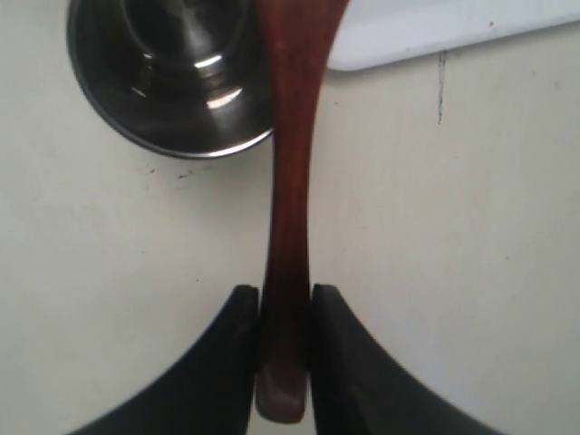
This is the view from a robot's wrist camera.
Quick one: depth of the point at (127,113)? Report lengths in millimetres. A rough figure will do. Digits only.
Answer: 130
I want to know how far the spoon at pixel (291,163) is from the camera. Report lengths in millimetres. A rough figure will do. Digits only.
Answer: 94
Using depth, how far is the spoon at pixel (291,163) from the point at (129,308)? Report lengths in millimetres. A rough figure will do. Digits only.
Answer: 204
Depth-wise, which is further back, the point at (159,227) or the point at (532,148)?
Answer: point at (532,148)
